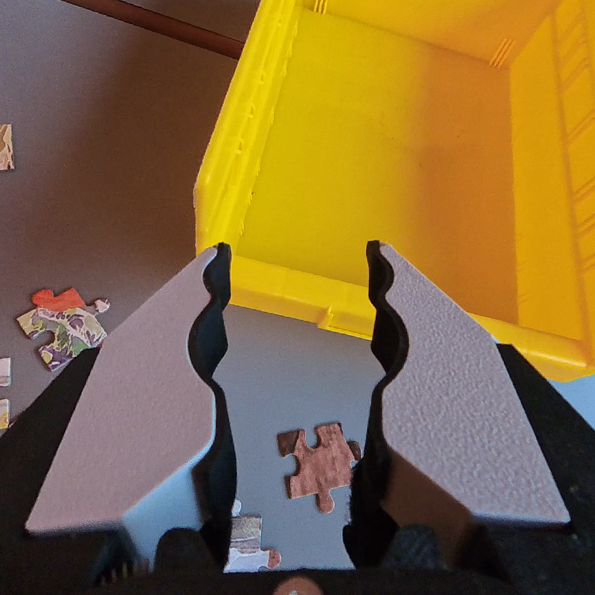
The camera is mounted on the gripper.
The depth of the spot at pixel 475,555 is 0.064 meters.
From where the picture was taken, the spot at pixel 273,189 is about 0.296 meters away.
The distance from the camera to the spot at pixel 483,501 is 0.065 meters.
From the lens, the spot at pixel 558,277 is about 0.265 meters away.
